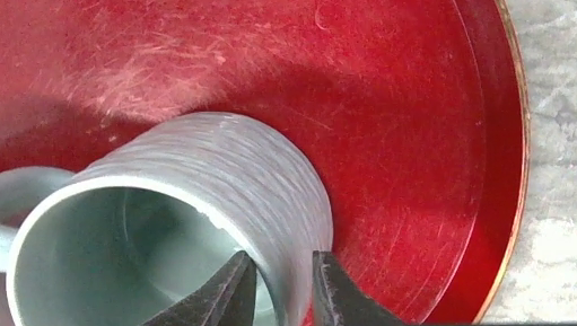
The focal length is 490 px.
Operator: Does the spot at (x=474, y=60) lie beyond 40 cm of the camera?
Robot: No
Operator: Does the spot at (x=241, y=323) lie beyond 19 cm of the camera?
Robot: No
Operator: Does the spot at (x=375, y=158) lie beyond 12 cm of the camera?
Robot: Yes
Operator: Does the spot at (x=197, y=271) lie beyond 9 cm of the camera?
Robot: Yes
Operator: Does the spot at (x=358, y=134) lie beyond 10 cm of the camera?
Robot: Yes
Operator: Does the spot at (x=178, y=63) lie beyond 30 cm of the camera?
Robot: No
